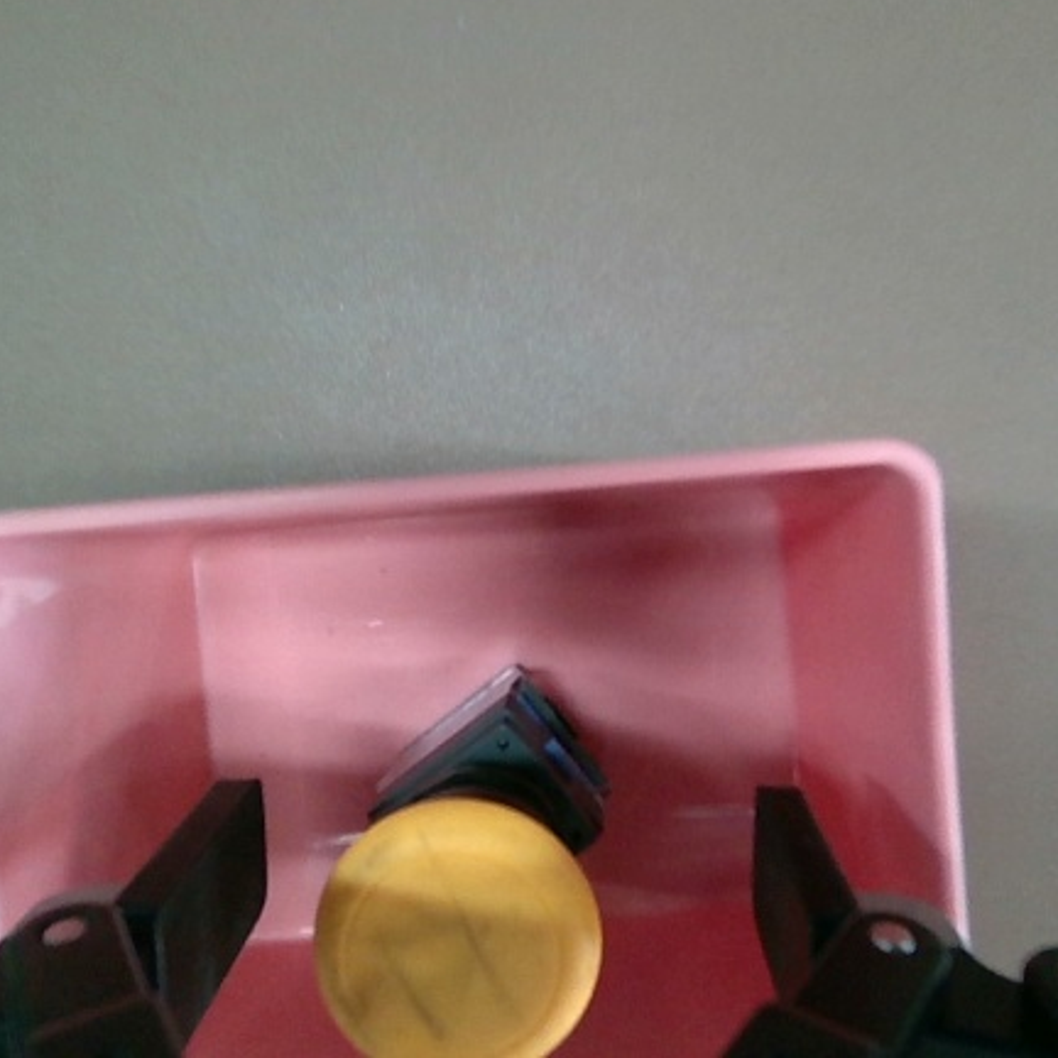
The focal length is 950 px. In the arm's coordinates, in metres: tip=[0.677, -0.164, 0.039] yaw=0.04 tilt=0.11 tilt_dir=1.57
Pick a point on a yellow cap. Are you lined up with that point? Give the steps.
Yellow cap: at (456, 917)
Spot straight below the gripper: (516, 819)
Error right in the picture ≈ -0.006 m
Error up in the picture ≈ 0.002 m
Picture right, in the arm's axes = (cos(yaw), sin(yaw)) = (cos(0.04), sin(0.04)) = (0.999, 0.040)
Picture up, in the arm's axes = (-sin(yaw), cos(yaw)) = (-0.040, 0.999)
Move = error right · picture right + error up · picture up = -0.006 · (0.999, 0.040) + 0.002 · (-0.040, 0.999) = (-0.006, 0.002) m
Target = tip + move = (0.677, -0.164) + (-0.006, 0.002) = (0.671, -0.162) m
Distance to move = √((-0.006)² + 0.002²) = 0.006 m
Lined up (within 0.02 m)? 0.006 < 0.02, so yes
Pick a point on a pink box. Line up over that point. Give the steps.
Pink box: at (733, 618)
Spot straight below the gripper: (516, 819)
Error right in the picture ≈ 0.044 m
Error up in the picture ≈ 0.028 m
Picture right, in the arm's axes = (cos(yaw), sin(yaw)) = (cos(0.04), sin(0.04)) = (0.999, 0.040)
Picture up, in the arm's axes = (-sin(yaw), cos(yaw)) = (-0.040, 0.999)
Move = error right · picture right + error up · picture up = 0.044 · (0.999, 0.040) + 0.028 · (-0.040, 0.999) = (0.043, 0.030) m
Target = tip + move = (0.677, -0.164) + (0.043, 0.030) = (0.720, -0.134) m
Distance to move = √(0.043² + 0.030²) = 0.052 m
Lined up before moving (within 0.02 m)? 0.052 ≥ 0.02, so no
